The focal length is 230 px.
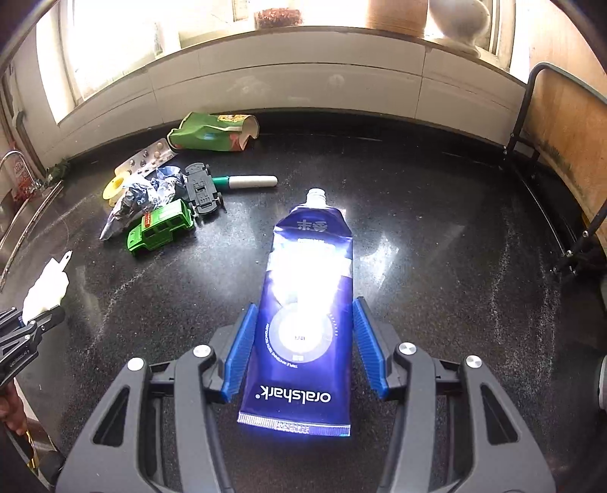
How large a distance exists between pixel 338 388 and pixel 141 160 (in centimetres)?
41.6

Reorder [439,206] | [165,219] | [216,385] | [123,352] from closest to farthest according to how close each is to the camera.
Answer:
[216,385] → [123,352] → [165,219] → [439,206]

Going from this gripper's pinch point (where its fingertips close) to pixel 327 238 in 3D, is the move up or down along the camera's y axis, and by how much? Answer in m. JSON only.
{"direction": "up", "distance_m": 0.042}

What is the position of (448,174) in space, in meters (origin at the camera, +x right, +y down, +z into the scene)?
(0.195, -0.101, 0.263)

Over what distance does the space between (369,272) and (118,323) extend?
22.7 cm

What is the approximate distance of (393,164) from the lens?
10.74 inches

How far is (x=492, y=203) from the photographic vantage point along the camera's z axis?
23.1cm

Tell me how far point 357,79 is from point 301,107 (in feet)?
0.310

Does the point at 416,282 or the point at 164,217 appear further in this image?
the point at 164,217

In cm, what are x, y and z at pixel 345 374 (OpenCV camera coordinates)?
(1.9, 5.9, 9.6)

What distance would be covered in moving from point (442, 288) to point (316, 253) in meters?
0.116

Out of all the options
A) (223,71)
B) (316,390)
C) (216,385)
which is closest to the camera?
(216,385)

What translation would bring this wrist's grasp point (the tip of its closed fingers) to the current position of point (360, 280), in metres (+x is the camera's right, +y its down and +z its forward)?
(0.041, -0.012, 0.047)

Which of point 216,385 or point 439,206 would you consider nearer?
point 216,385

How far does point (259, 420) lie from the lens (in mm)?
80

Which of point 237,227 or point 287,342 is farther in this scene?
point 237,227

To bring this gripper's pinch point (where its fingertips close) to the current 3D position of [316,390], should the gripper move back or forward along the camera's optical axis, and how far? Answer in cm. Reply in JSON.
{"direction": "back", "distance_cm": 4.0}

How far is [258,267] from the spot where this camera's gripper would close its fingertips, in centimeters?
7.2

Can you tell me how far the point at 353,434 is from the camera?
108 millimetres

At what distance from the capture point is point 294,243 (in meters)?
0.138

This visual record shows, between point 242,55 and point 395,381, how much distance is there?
0.390m

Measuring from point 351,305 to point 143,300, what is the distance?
0.174 metres

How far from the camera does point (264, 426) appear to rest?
78mm

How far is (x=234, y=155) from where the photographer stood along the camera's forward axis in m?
0.298

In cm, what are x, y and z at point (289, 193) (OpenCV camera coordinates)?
(-1.6, -5.8, 24.0)

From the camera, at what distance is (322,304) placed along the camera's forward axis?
0.115 metres

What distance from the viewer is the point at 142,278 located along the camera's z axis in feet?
0.592
